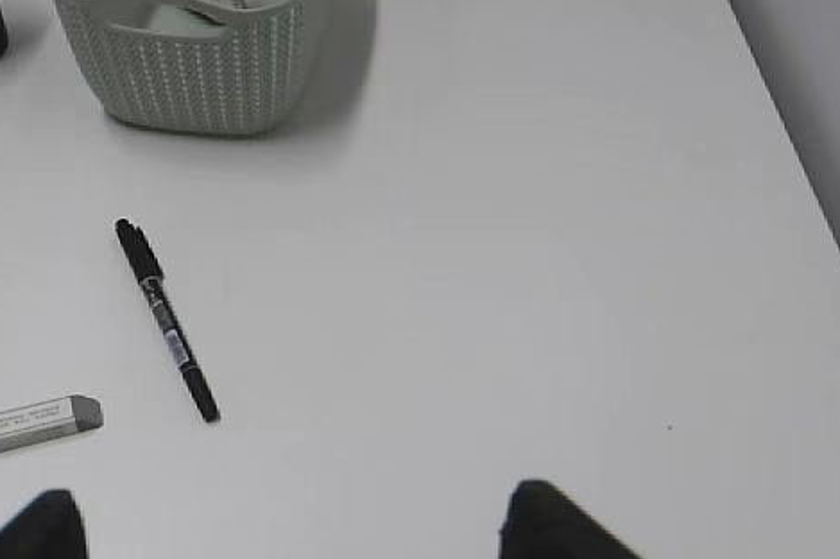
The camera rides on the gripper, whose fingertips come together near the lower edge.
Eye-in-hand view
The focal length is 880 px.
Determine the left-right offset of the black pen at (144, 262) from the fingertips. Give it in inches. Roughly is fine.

3 inches to the left

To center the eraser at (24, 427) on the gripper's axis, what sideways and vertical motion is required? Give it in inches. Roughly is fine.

5 inches to the left, then 4 inches down

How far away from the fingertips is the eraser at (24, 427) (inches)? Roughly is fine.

approximately 12 inches

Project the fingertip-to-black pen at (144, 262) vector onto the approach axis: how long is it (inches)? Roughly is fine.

approximately 13 inches

